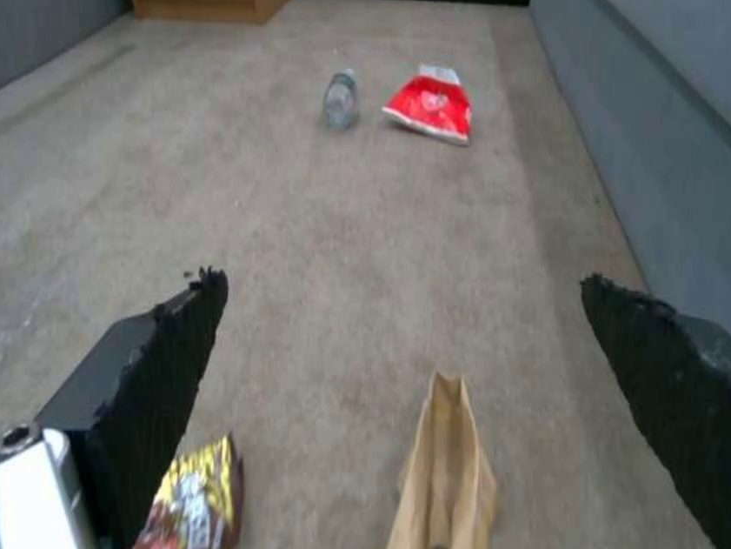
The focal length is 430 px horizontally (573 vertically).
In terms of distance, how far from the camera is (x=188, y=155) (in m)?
0.753

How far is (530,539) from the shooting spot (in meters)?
0.332

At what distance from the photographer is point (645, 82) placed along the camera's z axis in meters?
0.553

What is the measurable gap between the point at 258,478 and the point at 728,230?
45.6cm

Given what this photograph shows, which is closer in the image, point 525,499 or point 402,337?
point 525,499

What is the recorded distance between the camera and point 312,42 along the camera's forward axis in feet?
3.859

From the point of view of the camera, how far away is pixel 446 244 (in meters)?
0.584

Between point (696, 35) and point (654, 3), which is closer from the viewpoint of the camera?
point (696, 35)

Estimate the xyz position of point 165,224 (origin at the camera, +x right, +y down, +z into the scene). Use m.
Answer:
(-0.287, -0.053, 0.616)

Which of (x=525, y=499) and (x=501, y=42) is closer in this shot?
(x=525, y=499)

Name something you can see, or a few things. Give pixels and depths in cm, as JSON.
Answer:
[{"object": "paper bag", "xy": [446, 477], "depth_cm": 33.8}]

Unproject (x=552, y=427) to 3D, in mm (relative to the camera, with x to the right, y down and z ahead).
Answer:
(178, 109, 398)

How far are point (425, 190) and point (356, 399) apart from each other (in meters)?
0.337

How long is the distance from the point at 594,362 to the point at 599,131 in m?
0.393

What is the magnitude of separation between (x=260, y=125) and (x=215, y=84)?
223mm

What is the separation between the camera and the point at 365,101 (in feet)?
2.983

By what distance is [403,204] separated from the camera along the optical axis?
2.131 ft

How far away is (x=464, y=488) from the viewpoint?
31.5 cm
